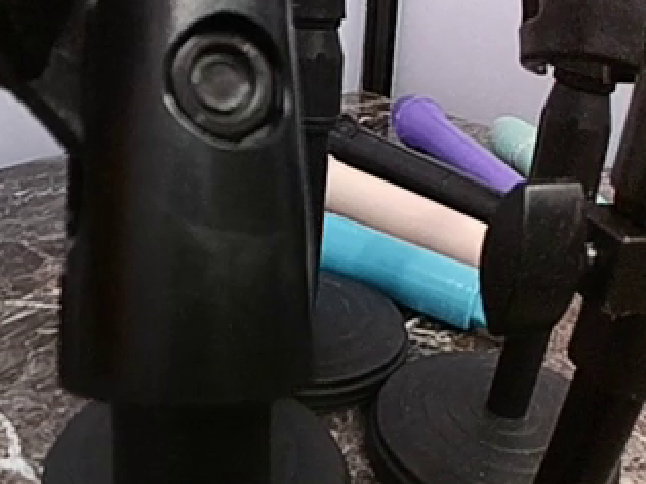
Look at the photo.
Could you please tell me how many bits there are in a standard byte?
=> Eight bits
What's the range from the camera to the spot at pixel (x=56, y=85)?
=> It's roughly 6.1cm from the lens.
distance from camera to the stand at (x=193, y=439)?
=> It's about 5.9cm away.
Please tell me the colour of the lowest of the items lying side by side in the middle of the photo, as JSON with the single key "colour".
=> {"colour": "blue"}
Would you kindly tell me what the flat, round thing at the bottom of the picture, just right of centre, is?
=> The base of a stand
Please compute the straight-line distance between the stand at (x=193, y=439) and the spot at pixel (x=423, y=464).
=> Approximately 20.6cm.
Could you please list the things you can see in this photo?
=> There are several black stands with round bases and a row of colourful tube-shaped objects on a marbled surface, with a pale wall behind.
